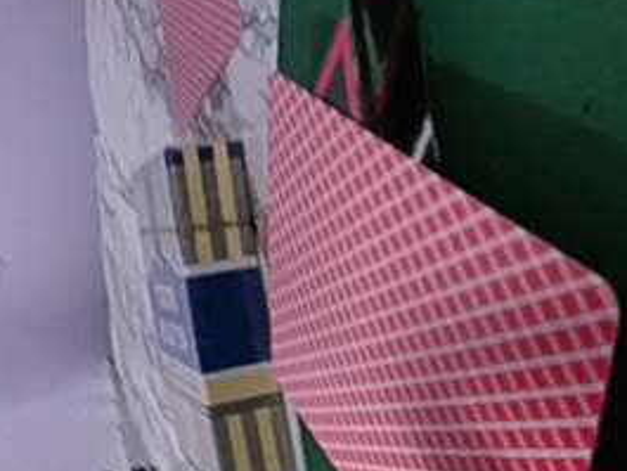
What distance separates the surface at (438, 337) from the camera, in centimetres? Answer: approximately 9.6 centimetres
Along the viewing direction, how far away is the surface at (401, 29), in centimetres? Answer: approximately 10.7 centimetres
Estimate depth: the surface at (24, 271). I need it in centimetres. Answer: approximately 61.4 centimetres
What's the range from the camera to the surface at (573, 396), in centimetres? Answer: approximately 7.4 centimetres
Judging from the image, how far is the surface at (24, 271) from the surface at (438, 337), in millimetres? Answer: approximately 572 millimetres
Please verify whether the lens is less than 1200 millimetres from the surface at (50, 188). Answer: yes
